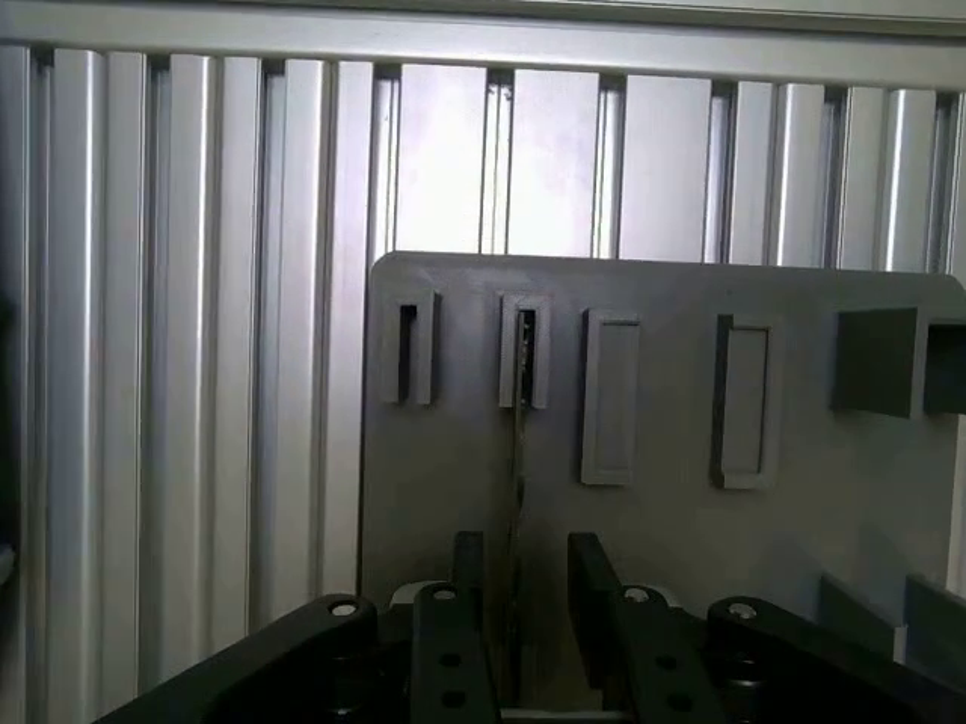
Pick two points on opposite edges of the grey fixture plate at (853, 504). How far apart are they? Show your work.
True size ~ 20.8 cm
Opposite edges: (364, 474), (952, 499)
Size in the image = sqrt((952 - 364)**2 + (499 - 474)**2) = 589 px
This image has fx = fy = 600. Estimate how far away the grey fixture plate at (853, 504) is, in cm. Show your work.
Distance = focal length * true size / size in the image = 600 * 20.8 / 589 = 21.2 cm
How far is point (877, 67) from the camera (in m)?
0.21
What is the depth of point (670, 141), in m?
0.21
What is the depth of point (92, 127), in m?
0.21
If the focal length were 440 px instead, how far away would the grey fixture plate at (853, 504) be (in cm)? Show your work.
Distance = focal length * true size / size in the image = 440 * 20.8 / 589 = 15.5 cm
